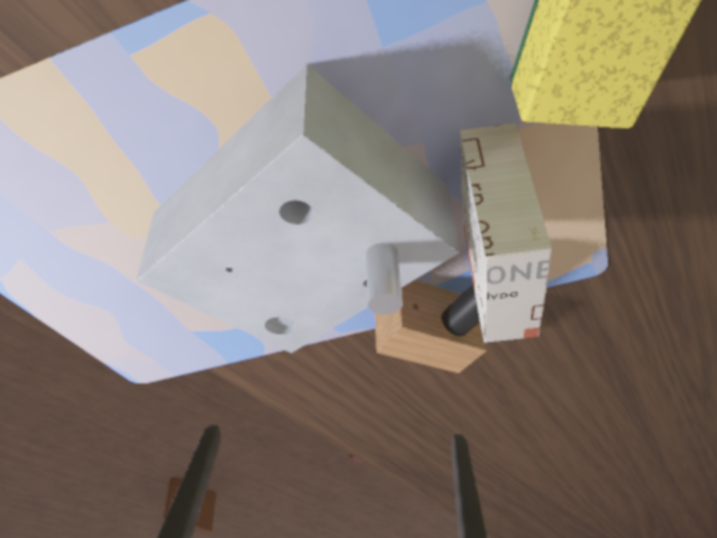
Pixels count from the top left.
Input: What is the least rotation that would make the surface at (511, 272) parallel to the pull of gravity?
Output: 90 deg
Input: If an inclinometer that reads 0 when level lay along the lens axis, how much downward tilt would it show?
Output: 40 deg
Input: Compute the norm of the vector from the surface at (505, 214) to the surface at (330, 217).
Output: 3.6 in
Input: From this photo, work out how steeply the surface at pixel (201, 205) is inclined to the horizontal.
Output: 90 deg
